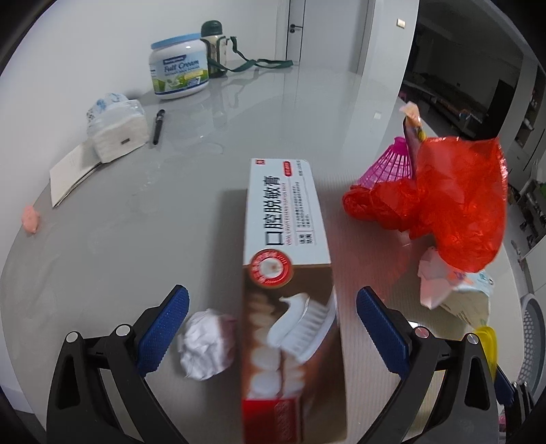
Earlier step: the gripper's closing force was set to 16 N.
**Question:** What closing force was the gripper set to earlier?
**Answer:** 16 N

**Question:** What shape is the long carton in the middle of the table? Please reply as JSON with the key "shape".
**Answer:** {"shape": "rectangular"}

**Question:** how far away is the point at column 324, row 195 from the camera in this shot
Use inches. Leave out the unit.
**Answer:** 8.2

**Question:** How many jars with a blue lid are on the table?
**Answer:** There is one jar with a blue lid.

**Question:** the depth at the point at column 217, row 337, in inches? Leave out the unit.
**Answer:** 4.3

**Question:** For this image, determine the depth of the crumpled white paper ball seen at column 205, row 345. Use inches. Leave out the unit.
**Answer:** 4.0

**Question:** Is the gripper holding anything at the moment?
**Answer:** No, the gripper's fingers are open and nothing is held between them.

